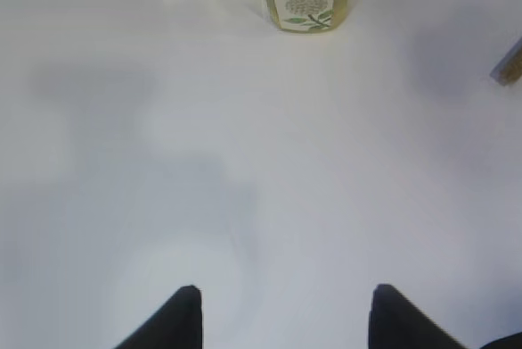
Question: Give the sideways, vertical and forward/back distances from the fingertips to the bottle. I need it in inches.
Answer: 0 inches right, 3 inches up and 9 inches forward in the hand's frame.

